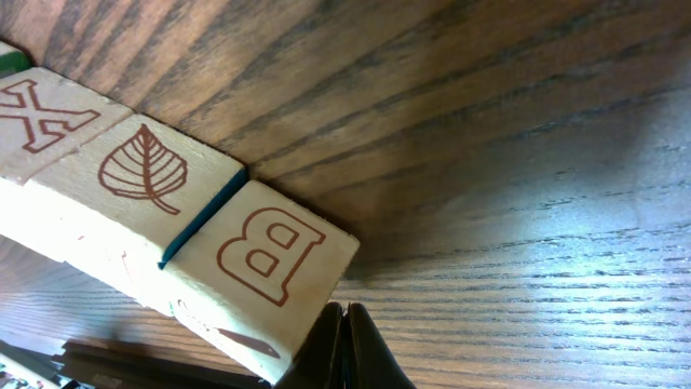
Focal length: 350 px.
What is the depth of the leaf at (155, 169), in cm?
8.3
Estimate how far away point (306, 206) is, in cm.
8.8
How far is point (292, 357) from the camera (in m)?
0.069
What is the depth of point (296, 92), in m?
0.067
